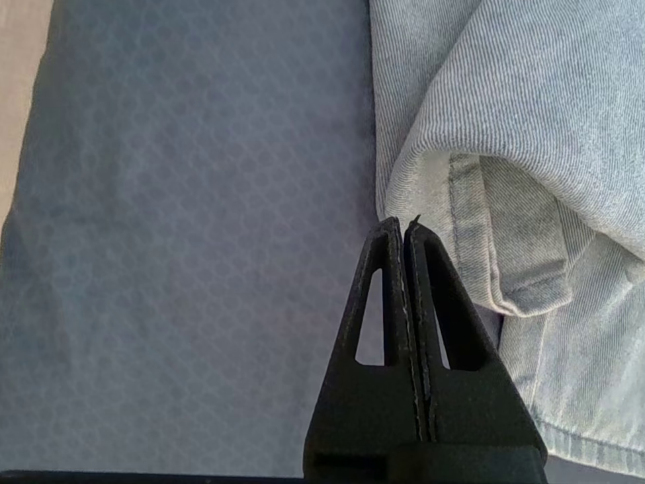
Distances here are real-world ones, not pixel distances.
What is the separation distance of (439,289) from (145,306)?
141 mm

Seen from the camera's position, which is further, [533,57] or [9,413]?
[9,413]

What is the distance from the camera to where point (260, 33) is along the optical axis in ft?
0.598

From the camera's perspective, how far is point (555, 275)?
0.666 ft

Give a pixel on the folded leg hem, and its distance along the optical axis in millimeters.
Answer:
[511,268], 205 millimeters

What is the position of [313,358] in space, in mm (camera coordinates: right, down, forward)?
(-4, 57, 215)

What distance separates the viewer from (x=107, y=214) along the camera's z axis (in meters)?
0.189

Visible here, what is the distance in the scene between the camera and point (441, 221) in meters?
0.192

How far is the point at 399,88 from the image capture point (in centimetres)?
18.6

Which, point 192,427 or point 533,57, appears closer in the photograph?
point 533,57

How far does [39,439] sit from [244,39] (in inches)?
7.57

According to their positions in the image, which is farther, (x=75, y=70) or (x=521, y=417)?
(x=75, y=70)

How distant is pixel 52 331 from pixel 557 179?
0.211 m

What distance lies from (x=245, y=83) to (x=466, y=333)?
0.466 feet

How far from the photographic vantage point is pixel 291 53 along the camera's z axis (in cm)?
18.6

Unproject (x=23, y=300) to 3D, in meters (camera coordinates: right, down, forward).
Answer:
(-0.126, 0.025, 0.195)

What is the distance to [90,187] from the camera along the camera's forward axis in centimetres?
18.8

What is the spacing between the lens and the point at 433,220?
0.617 feet
